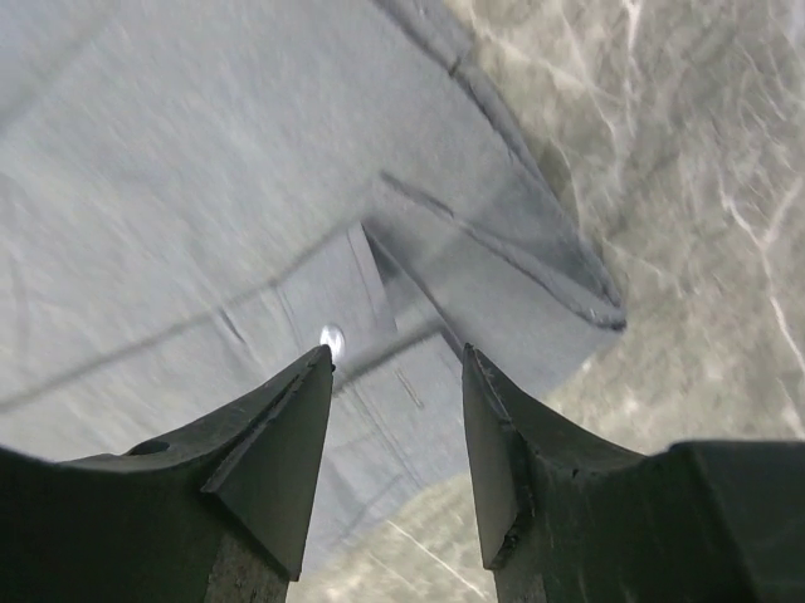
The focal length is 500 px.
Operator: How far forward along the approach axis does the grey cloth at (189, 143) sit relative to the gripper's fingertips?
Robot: 0.105 meters along the approach axis.
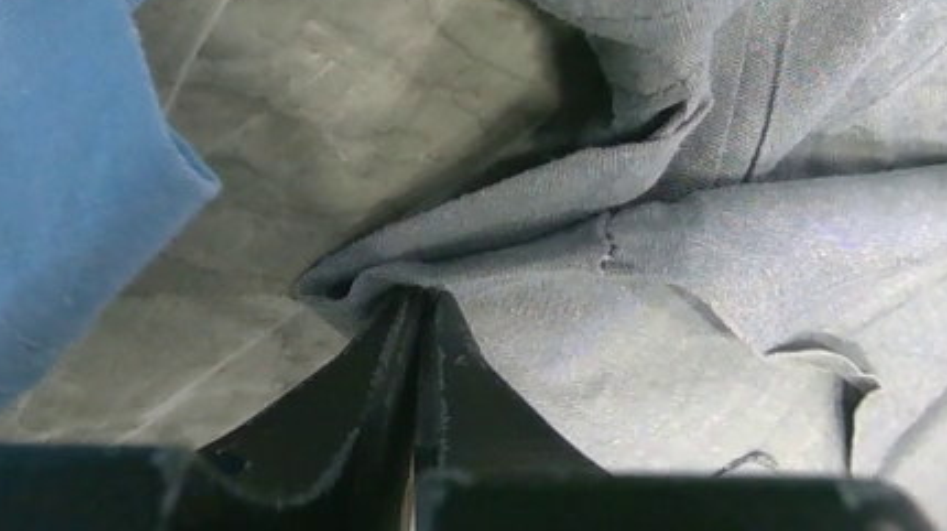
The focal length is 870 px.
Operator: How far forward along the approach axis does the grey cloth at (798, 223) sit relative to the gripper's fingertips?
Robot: 0.028 meters along the approach axis.
